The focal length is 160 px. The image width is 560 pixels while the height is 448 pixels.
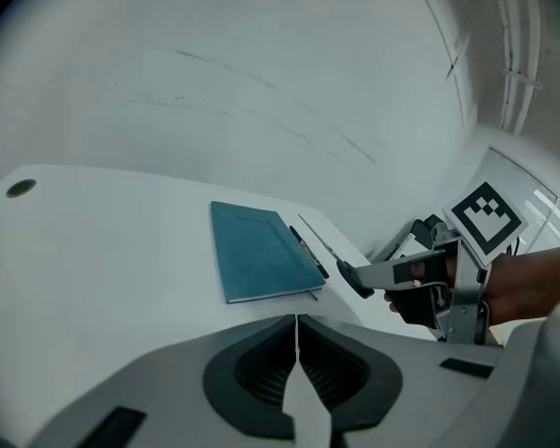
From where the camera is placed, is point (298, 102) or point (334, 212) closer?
point (298, 102)

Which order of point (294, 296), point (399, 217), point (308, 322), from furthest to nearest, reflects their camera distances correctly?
point (399, 217), point (294, 296), point (308, 322)

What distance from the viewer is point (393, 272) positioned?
0.13 meters

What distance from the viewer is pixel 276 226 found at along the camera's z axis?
0.33 metres

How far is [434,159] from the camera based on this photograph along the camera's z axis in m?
1.05

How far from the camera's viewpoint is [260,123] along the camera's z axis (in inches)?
20.61

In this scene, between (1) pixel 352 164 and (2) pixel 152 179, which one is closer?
(2) pixel 152 179

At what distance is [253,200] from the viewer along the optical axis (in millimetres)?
414

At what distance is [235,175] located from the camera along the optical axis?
0.60 m

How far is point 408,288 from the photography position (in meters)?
0.12

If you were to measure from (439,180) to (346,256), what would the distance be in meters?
1.96

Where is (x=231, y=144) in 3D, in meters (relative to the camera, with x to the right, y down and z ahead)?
(-0.171, -0.279, 0.529)

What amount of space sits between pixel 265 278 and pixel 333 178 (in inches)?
28.82

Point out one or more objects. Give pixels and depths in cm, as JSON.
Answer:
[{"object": "notebook", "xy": [258, 249], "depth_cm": 24.4}]

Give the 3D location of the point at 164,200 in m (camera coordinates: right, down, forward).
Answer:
(-0.211, -0.045, 0.264)

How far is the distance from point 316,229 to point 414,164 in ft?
3.93

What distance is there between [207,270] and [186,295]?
0.136ft

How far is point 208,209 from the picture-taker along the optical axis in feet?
0.98
